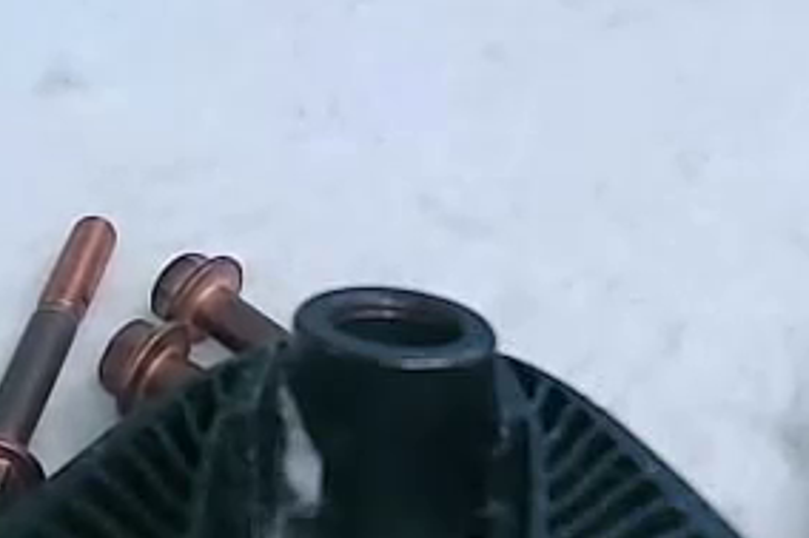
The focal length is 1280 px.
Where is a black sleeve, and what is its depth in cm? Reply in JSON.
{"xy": [388, 493], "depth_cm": 12.5}
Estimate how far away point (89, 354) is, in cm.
25.5
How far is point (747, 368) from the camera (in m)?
0.254
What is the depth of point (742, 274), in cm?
27.3
